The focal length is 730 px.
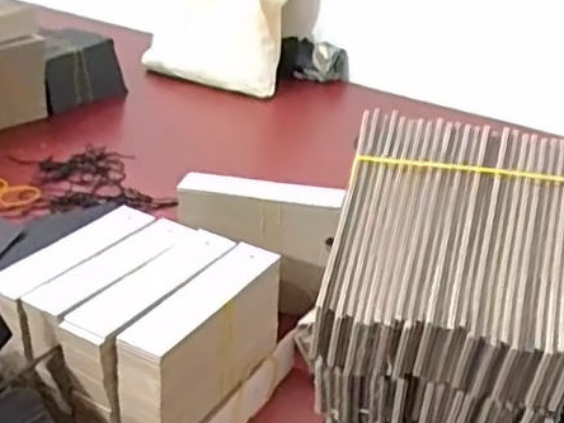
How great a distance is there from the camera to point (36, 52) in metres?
0.911

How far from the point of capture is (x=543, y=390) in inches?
10.20

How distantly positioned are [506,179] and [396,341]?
0.093 meters

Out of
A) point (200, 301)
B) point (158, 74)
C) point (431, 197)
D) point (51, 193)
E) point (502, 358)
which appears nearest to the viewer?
point (502, 358)

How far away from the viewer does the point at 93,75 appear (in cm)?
102.1

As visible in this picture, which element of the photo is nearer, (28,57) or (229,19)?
(28,57)

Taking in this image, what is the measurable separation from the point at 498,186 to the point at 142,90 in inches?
33.50

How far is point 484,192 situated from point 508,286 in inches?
2.07

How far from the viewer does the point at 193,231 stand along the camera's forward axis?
19.80 inches

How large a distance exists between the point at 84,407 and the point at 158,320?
7.5 centimetres

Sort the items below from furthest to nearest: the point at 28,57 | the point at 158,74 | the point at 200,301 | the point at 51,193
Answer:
1. the point at 158,74
2. the point at 28,57
3. the point at 51,193
4. the point at 200,301

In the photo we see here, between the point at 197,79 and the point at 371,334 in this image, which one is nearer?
the point at 371,334

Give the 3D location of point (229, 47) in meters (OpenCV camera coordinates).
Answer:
(-0.076, -0.234, 1.067)

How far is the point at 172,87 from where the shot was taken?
1.103 m

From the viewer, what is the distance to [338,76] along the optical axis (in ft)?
3.753

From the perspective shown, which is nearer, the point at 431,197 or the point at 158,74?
the point at 431,197

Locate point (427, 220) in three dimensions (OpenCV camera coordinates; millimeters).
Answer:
(59, 4, 297)

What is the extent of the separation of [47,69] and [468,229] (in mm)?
783

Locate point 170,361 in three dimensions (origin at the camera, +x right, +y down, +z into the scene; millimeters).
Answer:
(-61, 82, 394)

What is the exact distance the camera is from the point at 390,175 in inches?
12.47

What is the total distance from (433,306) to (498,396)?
0.145 ft

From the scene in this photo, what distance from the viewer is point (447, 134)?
1.113 feet

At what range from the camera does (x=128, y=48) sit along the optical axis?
118.6 cm
